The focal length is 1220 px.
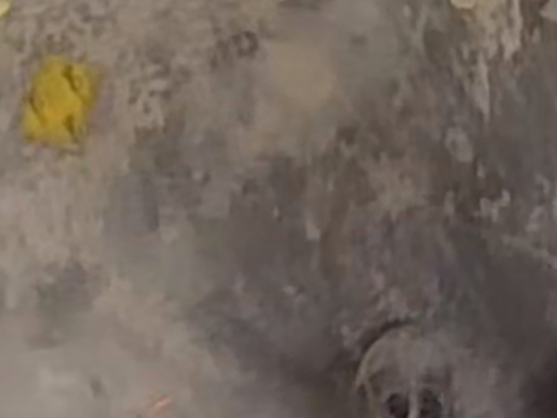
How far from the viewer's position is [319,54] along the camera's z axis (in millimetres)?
1415

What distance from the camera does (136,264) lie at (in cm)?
141.2

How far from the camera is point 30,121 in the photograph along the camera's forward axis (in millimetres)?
1408

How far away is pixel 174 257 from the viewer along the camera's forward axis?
55.70 inches

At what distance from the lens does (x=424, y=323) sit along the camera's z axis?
55.92 inches

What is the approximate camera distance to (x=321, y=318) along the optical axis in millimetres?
1418

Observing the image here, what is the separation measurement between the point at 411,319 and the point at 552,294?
0.171m

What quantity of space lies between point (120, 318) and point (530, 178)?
0.504 meters

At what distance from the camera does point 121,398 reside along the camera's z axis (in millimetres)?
1421

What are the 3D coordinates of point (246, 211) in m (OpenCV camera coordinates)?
(-0.037, 0.003, 1.420)

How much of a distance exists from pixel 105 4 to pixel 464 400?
621mm

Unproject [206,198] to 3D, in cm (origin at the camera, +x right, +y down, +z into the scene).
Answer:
(-8.4, -1.2, 142.0)

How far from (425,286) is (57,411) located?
0.448m

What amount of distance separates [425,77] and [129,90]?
0.346 metres

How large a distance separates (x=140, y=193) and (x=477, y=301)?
1.355ft

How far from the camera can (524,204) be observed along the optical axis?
1.431m

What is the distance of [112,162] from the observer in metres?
1.410

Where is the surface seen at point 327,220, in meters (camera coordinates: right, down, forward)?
(0.057, 0.014, 1.422)
